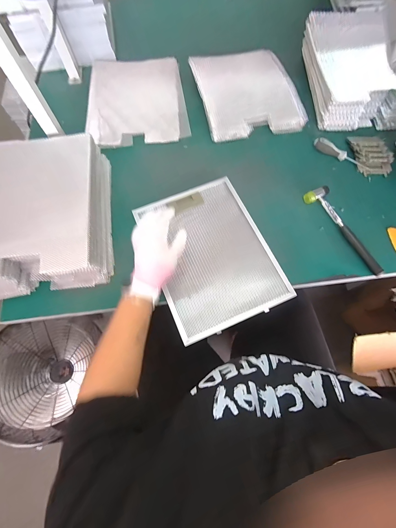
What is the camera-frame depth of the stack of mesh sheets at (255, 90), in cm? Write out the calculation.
Edges: (202, 100), (295, 87)
True size across the line of sight ≈ 27.9 cm
Size in pixels = √((295 - 202)² + (100 - 87)²) = 94 px
Focal length ≈ 250 px
Depth = focal length · true size / size in pixels = 250 · 27.9 / 94 = 74.2 cm
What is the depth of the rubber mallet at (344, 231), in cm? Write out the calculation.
Edges: (306, 192), (383, 272)
True size across the line of sight ≈ 26.3 cm
Size in pixels = √((383 - 306)² + (272 - 192)²) = 111 px
Depth = focal length · true size / size in pixels = 250 · 26.3 / 111 = 59.2 cm
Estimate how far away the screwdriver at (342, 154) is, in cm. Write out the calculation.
Edges: (319, 137), (370, 171)
True size across the line of sight ≈ 16.4 cm
Size in pixels = √((370 - 319)² + (171 - 137)²) = 61 px
Depth = focal length · true size / size in pixels = 250 · 16.4 / 61 = 67.2 cm
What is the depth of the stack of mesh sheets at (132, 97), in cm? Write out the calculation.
Edges: (87, 108), (186, 108)
True size across the line of sight ≈ 28.9 cm
Size in pixels = 186 - 87 = 99 px
Depth = focal length · true size / size in pixels = 250 · 28.9 / 99 = 73.0 cm
